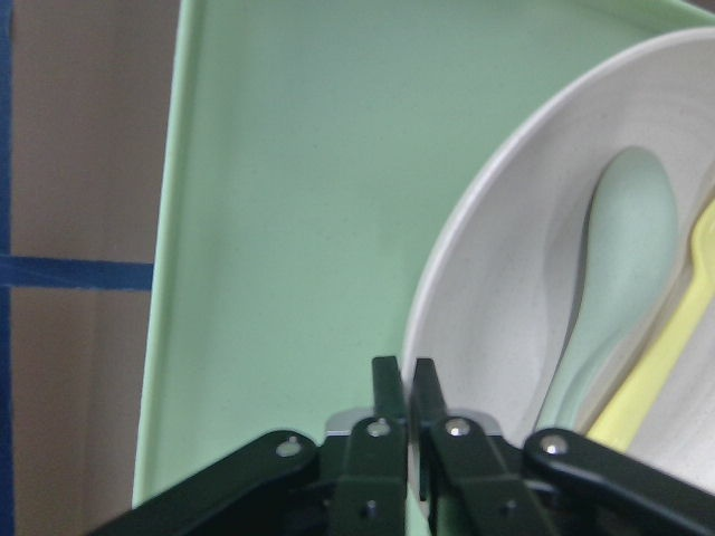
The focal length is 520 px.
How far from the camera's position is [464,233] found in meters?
0.157

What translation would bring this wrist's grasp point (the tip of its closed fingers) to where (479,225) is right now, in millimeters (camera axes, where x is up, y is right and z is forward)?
(51, 23, 0)

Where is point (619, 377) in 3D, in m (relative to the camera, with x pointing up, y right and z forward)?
(-0.042, 0.094, 0.195)

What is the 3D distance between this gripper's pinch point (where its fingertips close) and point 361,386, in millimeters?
65

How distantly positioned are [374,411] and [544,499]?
4.1 centimetres

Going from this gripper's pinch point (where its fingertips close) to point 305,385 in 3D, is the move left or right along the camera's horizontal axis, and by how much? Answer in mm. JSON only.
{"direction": "left", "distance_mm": 36}

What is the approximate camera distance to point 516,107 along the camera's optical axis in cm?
21.2

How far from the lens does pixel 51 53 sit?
0.156 meters

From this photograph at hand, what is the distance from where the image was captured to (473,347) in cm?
17.5

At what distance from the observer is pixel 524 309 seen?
7.10 inches

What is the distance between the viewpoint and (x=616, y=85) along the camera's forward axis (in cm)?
15.6

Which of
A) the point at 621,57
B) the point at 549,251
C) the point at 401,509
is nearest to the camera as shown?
the point at 401,509

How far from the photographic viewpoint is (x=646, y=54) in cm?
15.3

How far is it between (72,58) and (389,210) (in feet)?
0.382

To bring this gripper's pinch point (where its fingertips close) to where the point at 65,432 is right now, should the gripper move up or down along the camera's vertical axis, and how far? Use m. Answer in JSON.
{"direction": "down", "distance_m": 0.020}

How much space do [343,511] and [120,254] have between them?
13.1 centimetres

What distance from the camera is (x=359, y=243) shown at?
20.4 cm

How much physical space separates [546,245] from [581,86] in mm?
51

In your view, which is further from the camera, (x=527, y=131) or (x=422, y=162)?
(x=422, y=162)

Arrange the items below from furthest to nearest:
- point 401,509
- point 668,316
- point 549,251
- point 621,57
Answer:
point 668,316
point 549,251
point 621,57
point 401,509

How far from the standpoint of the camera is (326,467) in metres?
0.102

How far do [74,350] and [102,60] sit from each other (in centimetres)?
9.5

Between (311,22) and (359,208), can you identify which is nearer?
(311,22)

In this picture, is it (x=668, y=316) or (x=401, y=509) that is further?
(x=668, y=316)

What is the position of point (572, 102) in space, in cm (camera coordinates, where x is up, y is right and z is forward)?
(4.8, 6.1, 15.4)

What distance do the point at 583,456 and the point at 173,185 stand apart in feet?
0.476

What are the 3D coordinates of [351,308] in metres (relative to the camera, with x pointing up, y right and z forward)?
(-0.017, -0.006, 0.211)
